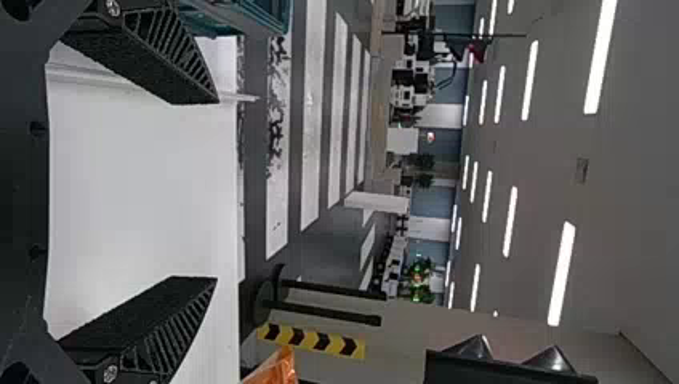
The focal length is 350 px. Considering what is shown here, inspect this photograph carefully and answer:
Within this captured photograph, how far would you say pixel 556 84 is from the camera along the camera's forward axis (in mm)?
4562

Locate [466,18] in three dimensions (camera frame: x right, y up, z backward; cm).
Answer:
(481.1, 653.2, -1306.5)

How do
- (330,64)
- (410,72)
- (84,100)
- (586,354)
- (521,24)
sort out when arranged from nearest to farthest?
(84,100)
(586,354)
(330,64)
(521,24)
(410,72)

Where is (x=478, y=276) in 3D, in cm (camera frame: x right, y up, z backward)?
(334.5, -207.6, -837.6)

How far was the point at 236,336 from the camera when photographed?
2.208 feet

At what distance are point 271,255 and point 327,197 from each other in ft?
5.140

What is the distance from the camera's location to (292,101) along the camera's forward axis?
9.271 feet

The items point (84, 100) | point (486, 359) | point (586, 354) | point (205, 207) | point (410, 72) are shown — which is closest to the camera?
point (84, 100)

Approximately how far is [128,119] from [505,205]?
708.9 centimetres

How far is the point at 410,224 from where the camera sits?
48.809 feet

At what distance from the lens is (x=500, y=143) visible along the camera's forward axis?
7.524 metres

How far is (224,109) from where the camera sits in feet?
1.889

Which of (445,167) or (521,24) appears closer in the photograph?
(521,24)

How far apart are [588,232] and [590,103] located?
4.338 ft

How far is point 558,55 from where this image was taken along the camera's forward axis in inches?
182.05

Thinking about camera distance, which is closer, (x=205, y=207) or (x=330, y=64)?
(x=205, y=207)

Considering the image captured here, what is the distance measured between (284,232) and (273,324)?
0.721 meters

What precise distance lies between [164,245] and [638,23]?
3.896 metres

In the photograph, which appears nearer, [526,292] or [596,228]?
[596,228]

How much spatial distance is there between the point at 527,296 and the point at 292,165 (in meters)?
3.970

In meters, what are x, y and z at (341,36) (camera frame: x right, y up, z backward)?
(0.026, 1.832, -4.098)

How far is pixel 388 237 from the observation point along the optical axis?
509.46 inches

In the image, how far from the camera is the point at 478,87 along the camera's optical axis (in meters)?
11.364
